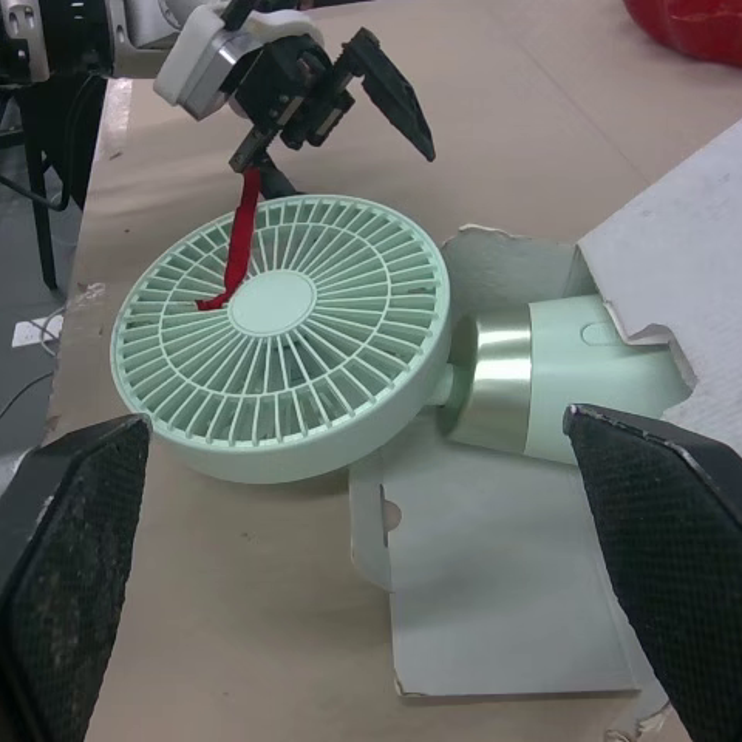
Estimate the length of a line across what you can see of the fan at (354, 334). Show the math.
True span ≈ 19.0 cm
Edge pixels: (112, 351), (607, 317)
Apparent span = √((607 − 112)² + (351 − 317)²) = 496 px
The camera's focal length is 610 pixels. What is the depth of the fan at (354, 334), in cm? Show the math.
Depth = focal length × true span ÷ apparent span = 610 × 19.0 ÷ 496 = 23.4 cm
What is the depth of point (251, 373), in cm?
22.6
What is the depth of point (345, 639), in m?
0.228
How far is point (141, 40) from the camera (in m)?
0.307
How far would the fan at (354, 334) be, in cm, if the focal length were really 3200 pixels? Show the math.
Depth = focal length × true span ÷ apparent span = 3200 × 19.0 ÷ 496 = 122.6 cm
